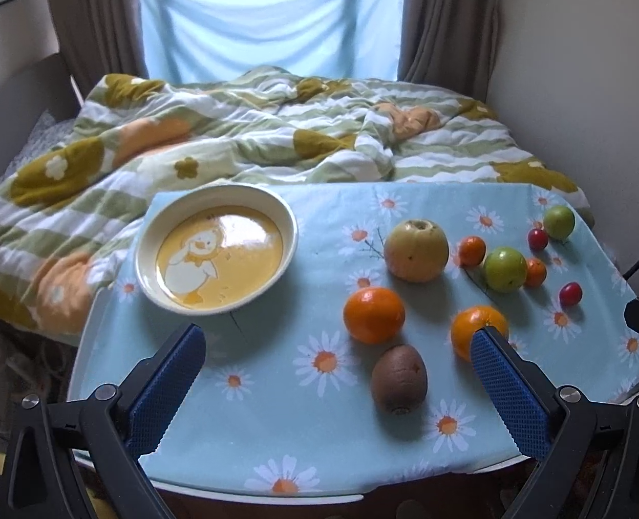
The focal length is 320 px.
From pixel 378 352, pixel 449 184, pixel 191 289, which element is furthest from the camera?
pixel 449 184

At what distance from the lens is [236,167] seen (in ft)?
2.564

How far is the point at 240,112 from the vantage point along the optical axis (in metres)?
0.924

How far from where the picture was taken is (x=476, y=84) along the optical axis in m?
1.218

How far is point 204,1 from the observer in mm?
1051

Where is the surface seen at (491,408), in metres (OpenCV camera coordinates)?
(0.162, 0.147, 0.247)

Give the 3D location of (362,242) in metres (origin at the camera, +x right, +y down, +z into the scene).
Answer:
(0.053, -0.021, 0.388)

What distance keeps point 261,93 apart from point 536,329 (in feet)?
3.687

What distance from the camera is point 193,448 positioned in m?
0.231

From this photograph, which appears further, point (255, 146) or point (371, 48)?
point (371, 48)

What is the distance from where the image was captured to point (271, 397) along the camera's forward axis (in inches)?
10.59

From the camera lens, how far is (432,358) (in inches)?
11.35

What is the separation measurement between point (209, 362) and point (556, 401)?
0.293 meters

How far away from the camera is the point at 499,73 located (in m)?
1.072

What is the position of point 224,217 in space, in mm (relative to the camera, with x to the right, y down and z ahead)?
(-128, -54, 407)

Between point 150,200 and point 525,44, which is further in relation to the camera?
point 525,44

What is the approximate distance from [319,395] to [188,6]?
65.65 inches

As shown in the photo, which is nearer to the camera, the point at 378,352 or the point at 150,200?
the point at 378,352

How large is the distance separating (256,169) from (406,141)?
46.7cm

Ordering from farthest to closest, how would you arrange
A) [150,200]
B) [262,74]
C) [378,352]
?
[262,74]
[150,200]
[378,352]

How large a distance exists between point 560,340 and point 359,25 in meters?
1.560

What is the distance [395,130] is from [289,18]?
89.6 centimetres

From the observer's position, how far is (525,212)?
424 millimetres
